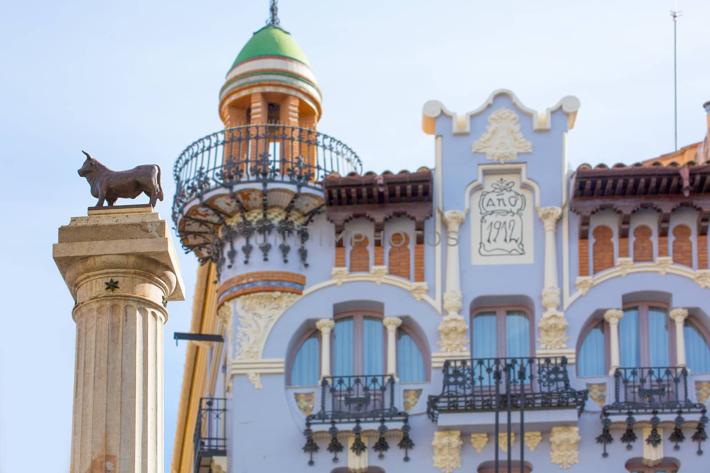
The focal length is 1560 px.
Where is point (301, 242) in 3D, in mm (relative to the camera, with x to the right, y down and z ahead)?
(-1034, 111, 29875)

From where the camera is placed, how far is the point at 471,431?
2841 cm

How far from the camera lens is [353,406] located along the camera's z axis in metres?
29.0

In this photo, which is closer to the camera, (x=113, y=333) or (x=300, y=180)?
(x=113, y=333)

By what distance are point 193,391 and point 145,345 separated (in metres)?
22.0

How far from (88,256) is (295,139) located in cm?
1379

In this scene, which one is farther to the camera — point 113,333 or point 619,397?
point 619,397

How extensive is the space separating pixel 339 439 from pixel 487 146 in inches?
254

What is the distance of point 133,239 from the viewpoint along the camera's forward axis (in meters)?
17.0

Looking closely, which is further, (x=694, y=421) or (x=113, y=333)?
(x=694, y=421)

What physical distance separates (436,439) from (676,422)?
14.2 feet

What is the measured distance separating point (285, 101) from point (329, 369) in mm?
5870

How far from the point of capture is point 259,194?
29.8 meters

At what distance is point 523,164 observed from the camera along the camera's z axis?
98.9ft

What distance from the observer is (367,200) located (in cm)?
2969

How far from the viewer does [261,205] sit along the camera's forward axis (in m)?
30.0

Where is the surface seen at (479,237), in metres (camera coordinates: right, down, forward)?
(2.39, 0.03, 29.81)

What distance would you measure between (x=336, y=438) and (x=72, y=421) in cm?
1216

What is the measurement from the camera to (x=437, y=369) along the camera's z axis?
94.8 ft

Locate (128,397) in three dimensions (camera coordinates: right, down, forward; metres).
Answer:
(-2.41, 1.71, 16.55)

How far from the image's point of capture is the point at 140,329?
16875 mm
